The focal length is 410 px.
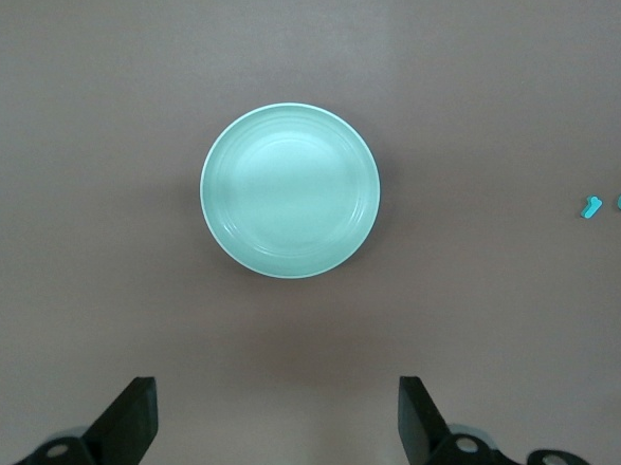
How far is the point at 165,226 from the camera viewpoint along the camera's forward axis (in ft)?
1.58

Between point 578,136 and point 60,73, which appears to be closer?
point 60,73

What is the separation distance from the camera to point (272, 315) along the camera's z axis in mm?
523

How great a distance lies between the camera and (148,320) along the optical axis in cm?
51.7

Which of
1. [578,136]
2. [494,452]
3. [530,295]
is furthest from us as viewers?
[530,295]

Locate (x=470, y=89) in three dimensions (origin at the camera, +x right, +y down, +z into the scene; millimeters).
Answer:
(176, -158, 452)

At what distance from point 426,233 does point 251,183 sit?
21.9cm

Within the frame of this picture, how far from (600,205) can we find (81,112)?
2.009ft

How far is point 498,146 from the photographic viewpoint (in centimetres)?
47.2

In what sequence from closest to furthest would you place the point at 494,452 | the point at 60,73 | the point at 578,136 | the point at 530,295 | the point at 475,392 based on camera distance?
the point at 494,452, the point at 60,73, the point at 578,136, the point at 530,295, the point at 475,392

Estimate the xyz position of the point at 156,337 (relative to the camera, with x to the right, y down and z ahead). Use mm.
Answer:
(-199, 136, 525)

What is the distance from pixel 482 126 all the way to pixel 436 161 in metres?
0.06

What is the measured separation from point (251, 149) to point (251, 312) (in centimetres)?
20.5

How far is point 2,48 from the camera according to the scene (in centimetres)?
41.6

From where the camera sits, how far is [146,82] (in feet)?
1.42

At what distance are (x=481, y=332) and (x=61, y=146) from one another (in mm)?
561

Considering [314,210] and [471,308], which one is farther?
[471,308]

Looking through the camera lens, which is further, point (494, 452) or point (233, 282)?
point (233, 282)

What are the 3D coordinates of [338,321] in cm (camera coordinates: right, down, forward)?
(3.5, 11.5, 53.0)

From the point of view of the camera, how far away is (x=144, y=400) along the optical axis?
138 mm

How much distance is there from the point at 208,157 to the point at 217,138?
0.02m

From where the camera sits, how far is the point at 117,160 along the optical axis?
0.46 m

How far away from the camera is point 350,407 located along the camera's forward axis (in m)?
0.57
